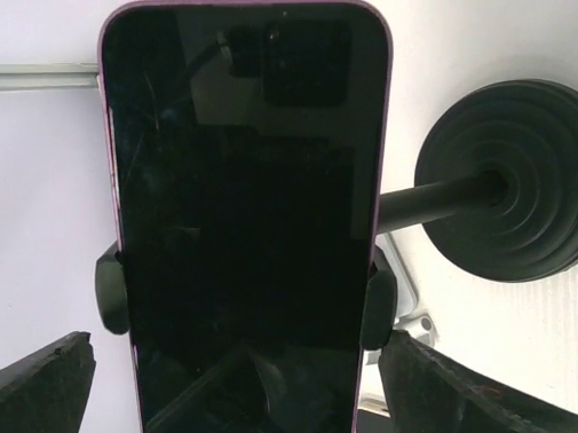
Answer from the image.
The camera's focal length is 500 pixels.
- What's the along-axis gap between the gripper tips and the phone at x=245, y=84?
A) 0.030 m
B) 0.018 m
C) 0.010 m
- A)
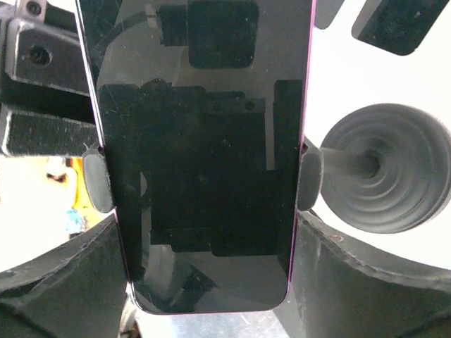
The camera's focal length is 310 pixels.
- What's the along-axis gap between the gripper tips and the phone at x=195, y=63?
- 0.014 m
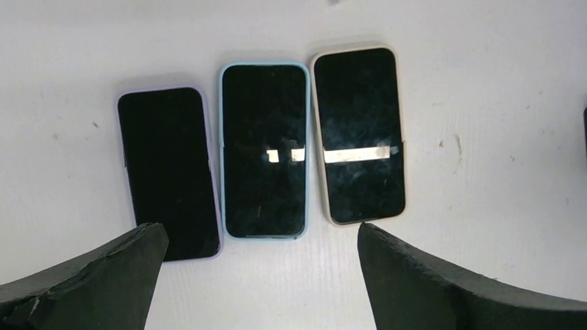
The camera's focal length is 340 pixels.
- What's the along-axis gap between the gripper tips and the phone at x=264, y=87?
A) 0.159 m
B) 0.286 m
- A)
